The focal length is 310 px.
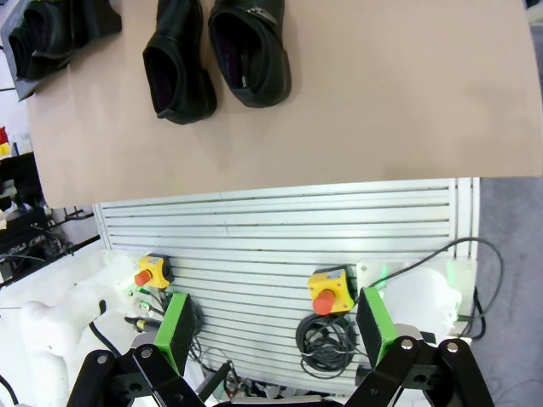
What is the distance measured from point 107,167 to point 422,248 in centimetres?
67.5

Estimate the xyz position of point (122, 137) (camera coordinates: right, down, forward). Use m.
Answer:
(-0.305, -0.136, 0.576)

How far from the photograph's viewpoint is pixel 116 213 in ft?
2.836

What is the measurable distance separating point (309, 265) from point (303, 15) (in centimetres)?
48.0

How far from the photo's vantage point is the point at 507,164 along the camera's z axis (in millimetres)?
327

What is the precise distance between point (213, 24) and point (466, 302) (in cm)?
64.4

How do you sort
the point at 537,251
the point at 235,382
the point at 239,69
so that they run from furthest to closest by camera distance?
the point at 537,251 → the point at 235,382 → the point at 239,69

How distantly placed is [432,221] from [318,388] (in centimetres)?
55.4

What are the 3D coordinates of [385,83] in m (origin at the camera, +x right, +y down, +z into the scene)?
(0.149, -0.157, 0.366)

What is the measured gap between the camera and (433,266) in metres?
0.524

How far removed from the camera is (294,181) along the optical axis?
0.459 metres

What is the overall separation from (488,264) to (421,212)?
0.951m

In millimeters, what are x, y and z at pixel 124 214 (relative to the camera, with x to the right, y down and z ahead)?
(-434, 33, 850)

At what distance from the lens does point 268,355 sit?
0.785m

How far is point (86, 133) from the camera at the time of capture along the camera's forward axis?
2.045 ft

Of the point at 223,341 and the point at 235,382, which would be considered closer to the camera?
the point at 235,382

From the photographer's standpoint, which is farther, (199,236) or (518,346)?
(518,346)

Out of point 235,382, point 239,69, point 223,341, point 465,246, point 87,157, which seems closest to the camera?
point 239,69

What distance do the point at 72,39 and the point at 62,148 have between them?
34.2 cm

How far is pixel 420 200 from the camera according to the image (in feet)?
1.699

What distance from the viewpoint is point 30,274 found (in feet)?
2.901

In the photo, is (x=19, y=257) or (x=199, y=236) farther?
(x=19, y=257)

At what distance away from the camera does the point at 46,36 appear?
15.78 inches
